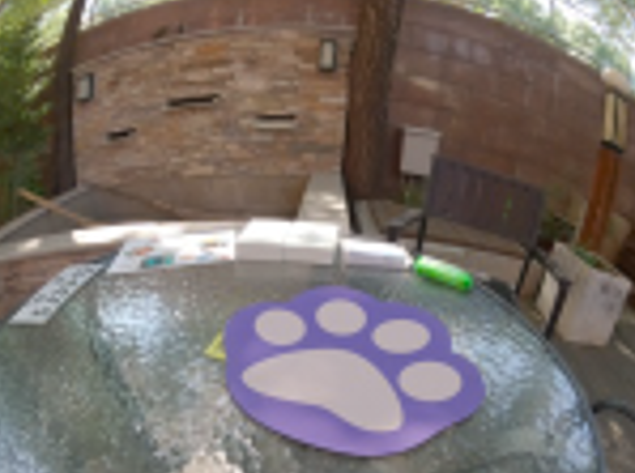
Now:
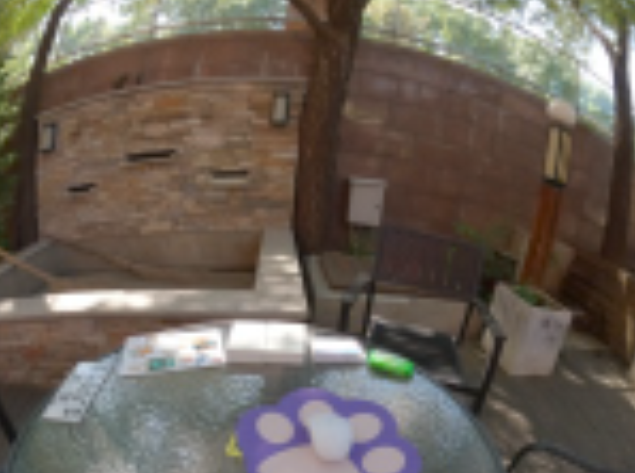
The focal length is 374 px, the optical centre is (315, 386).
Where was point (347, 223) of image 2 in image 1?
[399, 172]
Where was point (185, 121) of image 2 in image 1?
[228, 67]
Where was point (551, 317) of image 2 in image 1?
[611, 282]
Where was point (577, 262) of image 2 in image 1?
[633, 236]
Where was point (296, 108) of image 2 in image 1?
[344, 56]
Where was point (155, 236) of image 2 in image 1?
[197, 180]
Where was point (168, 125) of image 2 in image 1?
[210, 71]
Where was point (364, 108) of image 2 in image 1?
[416, 60]
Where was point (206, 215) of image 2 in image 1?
[251, 158]
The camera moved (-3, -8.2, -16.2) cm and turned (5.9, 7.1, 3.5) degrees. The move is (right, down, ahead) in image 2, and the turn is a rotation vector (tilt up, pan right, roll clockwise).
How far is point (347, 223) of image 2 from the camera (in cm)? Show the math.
Same point in image 1: (399, 172)
Lens distortion: too large to triangulate
Depth ~ 324.9 cm
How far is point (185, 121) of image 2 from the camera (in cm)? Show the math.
Same point in image 1: (228, 67)
Lens distortion: too large to triangulate
Depth ~ 239.4 cm
